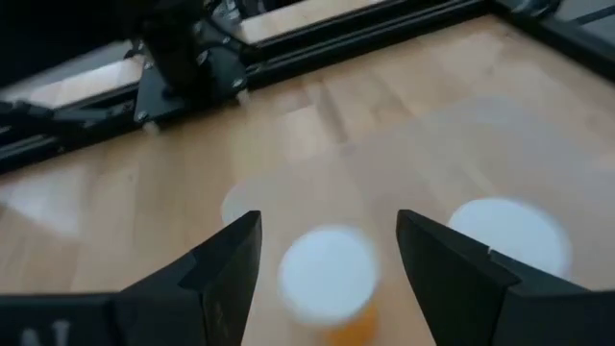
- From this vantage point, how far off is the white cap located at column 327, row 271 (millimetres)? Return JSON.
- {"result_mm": 130}
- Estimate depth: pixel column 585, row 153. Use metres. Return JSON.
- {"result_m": 0.222}
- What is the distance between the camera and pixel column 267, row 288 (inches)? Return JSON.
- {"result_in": 8.3}
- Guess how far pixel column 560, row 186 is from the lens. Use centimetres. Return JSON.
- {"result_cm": 21.0}
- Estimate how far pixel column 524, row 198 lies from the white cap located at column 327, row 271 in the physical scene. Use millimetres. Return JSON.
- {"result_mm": 163}
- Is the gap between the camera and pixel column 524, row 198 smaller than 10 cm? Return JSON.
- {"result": false}
